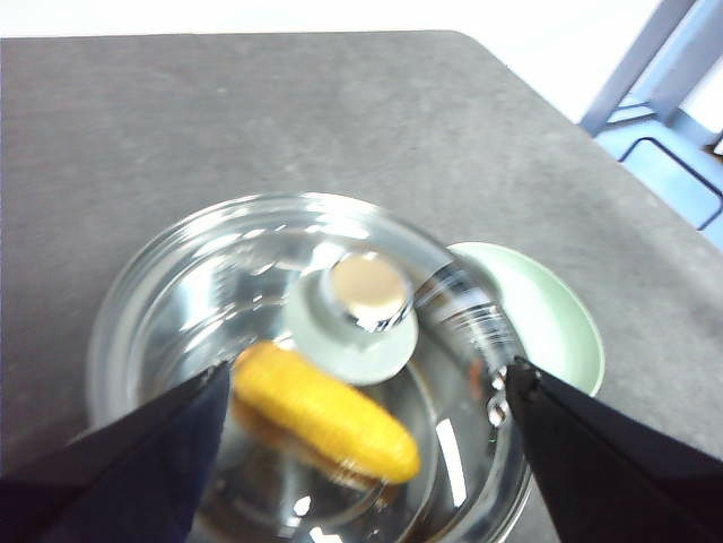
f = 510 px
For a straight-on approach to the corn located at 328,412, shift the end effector 2 cm to the left and 7 cm down.
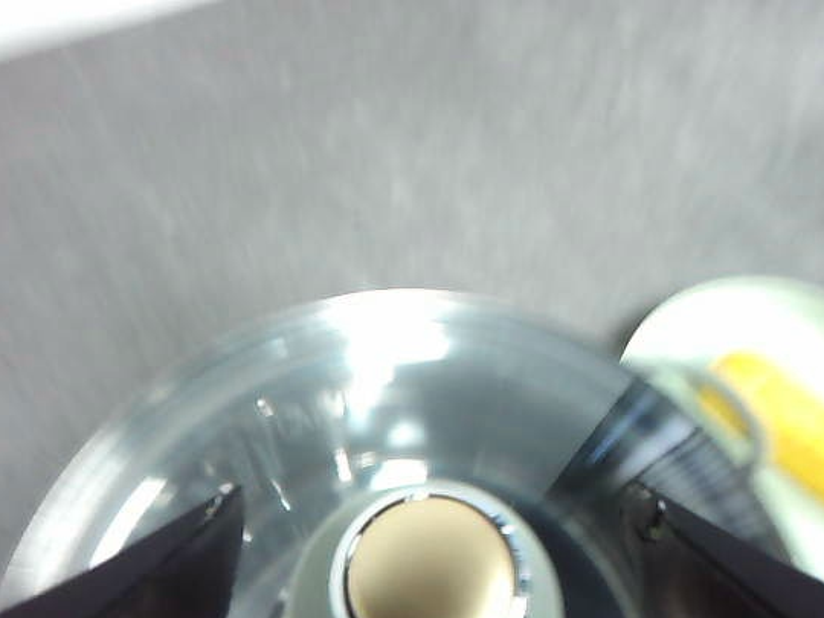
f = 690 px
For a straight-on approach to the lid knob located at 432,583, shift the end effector 0 cm to the left and 3 cm down.
